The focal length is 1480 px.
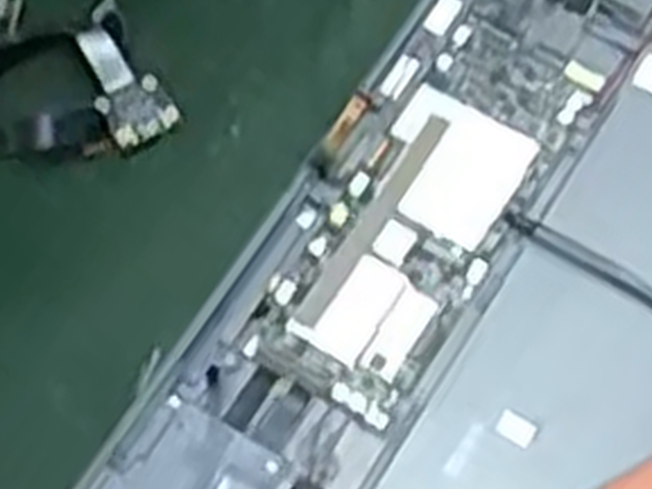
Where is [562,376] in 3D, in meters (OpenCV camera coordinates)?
(0.063, 0.035, 0.390)

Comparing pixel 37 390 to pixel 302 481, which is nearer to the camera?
pixel 302 481

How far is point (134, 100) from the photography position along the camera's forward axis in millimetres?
453

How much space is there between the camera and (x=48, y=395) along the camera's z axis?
0.415m

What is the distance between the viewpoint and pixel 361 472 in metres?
0.380

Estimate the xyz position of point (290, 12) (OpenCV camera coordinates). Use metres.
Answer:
(-0.011, -0.073, 0.472)

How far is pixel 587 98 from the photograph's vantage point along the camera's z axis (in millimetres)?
424

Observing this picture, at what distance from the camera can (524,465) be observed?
379 mm

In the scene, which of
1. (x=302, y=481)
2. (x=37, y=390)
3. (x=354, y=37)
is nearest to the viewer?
(x=302, y=481)

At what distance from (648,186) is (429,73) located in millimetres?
71

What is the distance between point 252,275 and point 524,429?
8.5 centimetres

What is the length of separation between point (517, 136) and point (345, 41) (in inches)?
3.04

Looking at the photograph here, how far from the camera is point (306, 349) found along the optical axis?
39.4 cm

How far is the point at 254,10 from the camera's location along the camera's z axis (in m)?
0.472

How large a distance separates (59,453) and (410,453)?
0.321 ft

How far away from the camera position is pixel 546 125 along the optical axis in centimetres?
42.1

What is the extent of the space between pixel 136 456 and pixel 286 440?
0.039 metres

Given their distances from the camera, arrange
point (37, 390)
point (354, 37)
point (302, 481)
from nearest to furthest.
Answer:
point (302, 481) < point (37, 390) < point (354, 37)

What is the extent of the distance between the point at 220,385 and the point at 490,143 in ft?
0.340

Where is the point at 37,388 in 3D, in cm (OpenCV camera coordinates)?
(-8.1, 4.1, 41.7)

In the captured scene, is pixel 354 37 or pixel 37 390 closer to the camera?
pixel 37 390

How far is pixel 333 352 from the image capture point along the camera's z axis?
15.48 inches

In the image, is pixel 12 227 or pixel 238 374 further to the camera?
pixel 12 227
